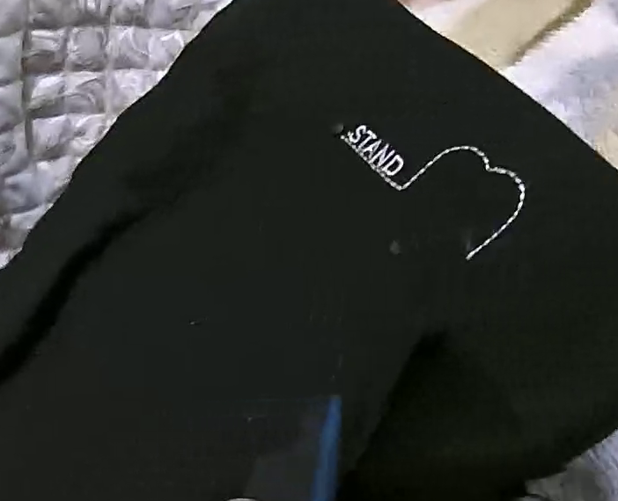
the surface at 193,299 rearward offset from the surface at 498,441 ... 0.087 m
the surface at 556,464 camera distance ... 0.082 m
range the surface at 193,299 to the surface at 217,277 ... 0.011 m
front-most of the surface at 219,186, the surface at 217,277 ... the surface at 217,277
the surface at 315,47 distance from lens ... 0.198 m
